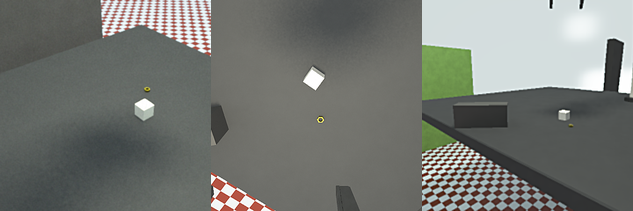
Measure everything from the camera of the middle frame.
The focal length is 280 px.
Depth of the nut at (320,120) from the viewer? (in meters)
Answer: 0.455 meters
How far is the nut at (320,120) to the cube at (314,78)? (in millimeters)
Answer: 79 millimeters
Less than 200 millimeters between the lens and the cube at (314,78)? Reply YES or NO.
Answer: NO
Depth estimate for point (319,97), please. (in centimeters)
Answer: 44.4 centimeters
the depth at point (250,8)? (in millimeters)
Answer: 404 millimeters
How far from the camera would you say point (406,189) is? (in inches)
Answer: 19.4 inches
